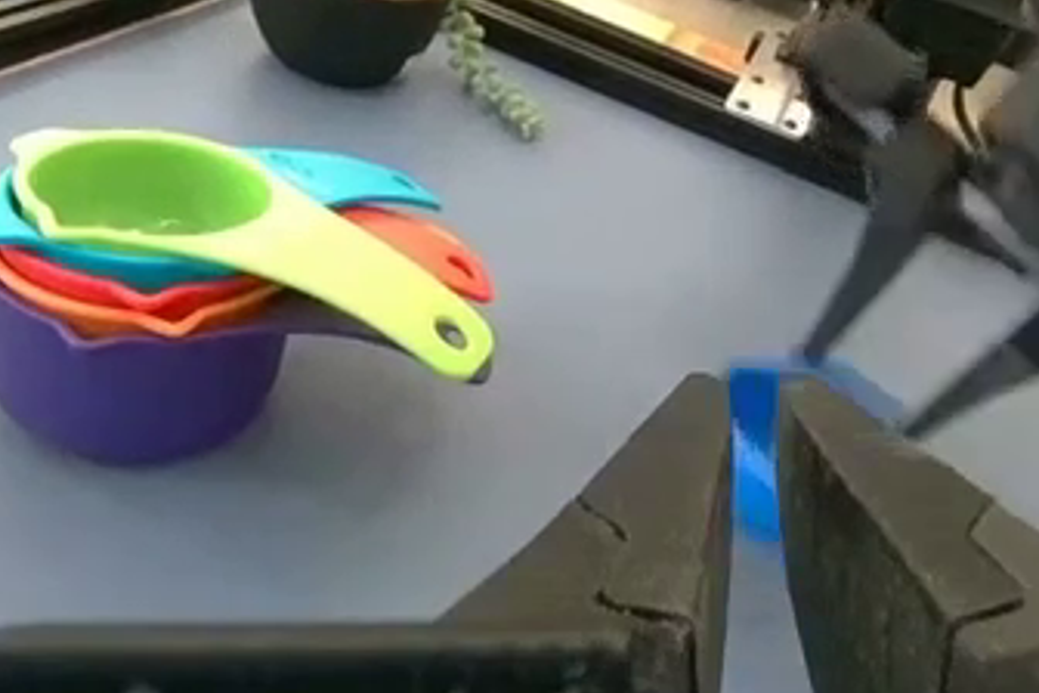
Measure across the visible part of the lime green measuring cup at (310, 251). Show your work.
True size ≈ 12.6 cm
Edges: (14, 149), (475, 309)
Size in the image = √((475 - 14)² + (309 - 149)²) = 488 px
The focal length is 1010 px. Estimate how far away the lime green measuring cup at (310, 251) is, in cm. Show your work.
Depth = focal length × true size / size in the image = 1010 × 12.6 / 488 = 26.1 cm
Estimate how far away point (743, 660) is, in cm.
29.4
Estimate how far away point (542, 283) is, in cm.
42.1
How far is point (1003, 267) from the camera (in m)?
0.58
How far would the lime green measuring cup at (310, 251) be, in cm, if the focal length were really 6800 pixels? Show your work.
Depth = focal length × true size / size in the image = 6800 × 12.6 / 488 = 175.6 cm
